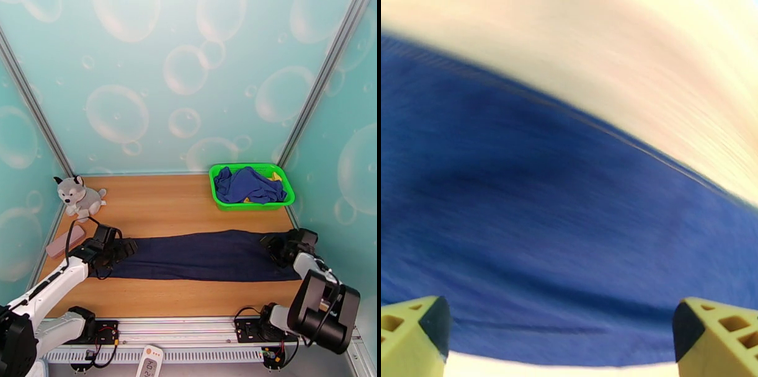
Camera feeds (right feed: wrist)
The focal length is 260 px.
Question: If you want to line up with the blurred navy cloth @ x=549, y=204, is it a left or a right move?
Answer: Going by the photo, left.

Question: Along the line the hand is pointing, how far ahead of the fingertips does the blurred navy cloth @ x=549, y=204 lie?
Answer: Around 0.073 m to go.

